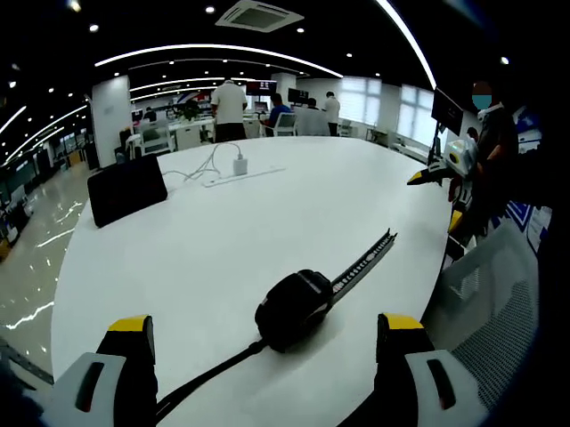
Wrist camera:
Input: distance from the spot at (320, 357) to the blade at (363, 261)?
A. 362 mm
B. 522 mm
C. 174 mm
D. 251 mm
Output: C
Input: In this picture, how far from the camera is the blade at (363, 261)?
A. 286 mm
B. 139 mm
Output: A
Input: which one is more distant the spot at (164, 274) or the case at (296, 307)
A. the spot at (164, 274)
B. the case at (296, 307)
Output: A
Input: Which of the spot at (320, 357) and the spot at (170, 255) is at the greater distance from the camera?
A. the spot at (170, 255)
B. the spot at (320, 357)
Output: A
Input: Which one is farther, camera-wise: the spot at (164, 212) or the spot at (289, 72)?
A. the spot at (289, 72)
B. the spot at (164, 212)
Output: A
